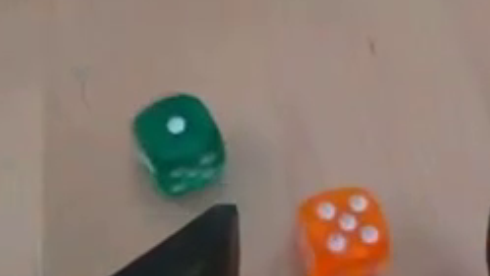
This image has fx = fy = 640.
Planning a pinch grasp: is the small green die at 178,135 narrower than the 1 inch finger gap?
Yes
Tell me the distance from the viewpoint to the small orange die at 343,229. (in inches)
Around 5 inches
